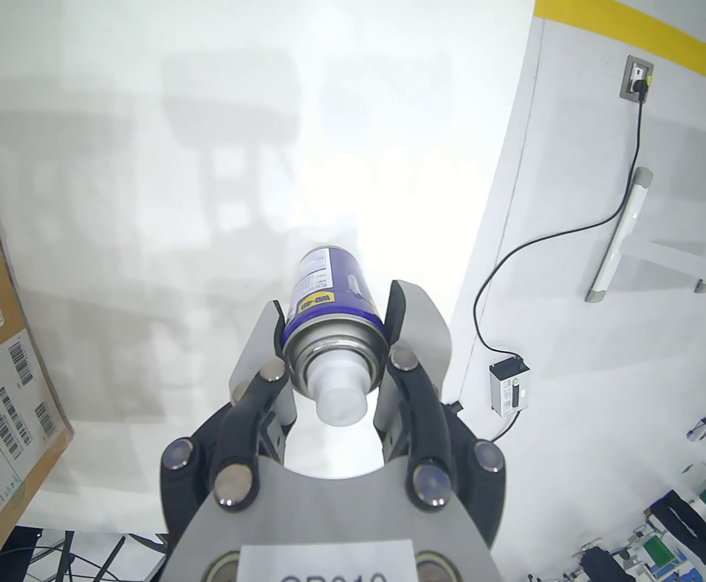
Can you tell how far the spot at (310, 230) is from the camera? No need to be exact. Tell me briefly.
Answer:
Its depth is about 18 centimeters.
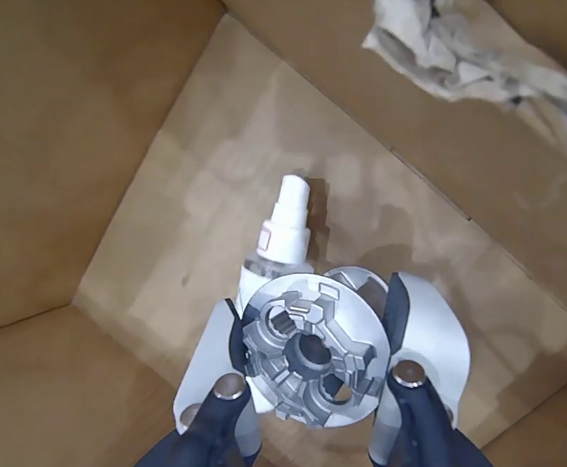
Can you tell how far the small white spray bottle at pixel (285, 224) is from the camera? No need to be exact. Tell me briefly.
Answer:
Its depth is about 17 centimeters.
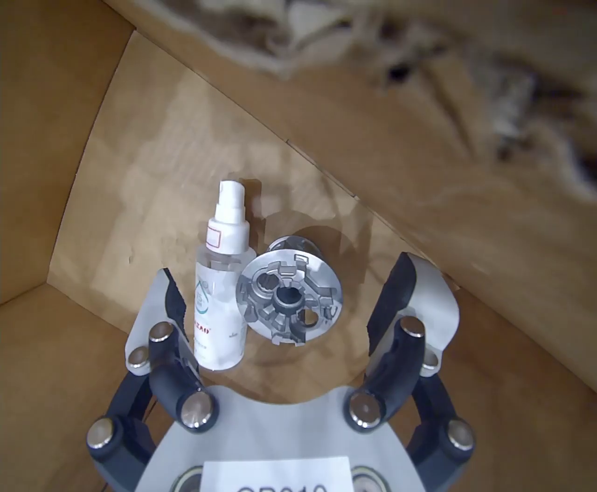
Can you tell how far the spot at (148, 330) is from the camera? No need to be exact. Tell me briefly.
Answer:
Its depth is about 9 centimeters.
